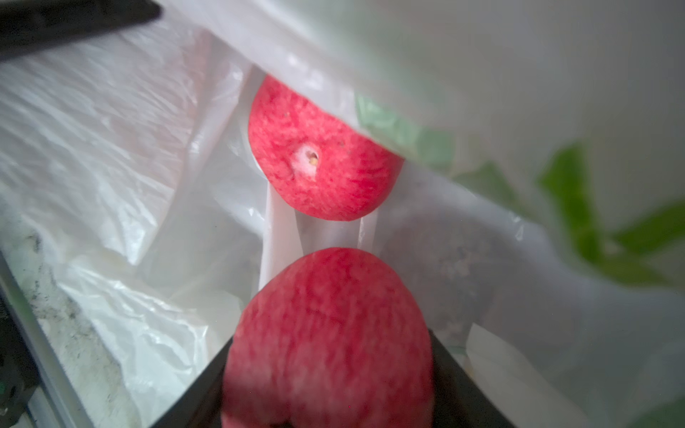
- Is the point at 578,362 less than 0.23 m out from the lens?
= yes
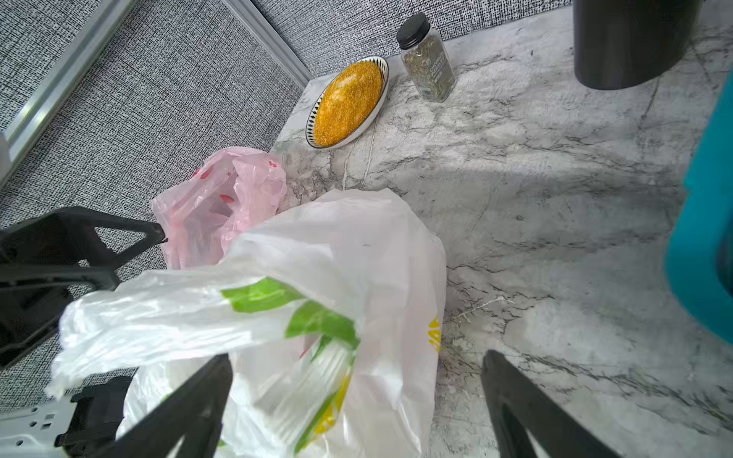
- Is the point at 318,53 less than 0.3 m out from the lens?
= no
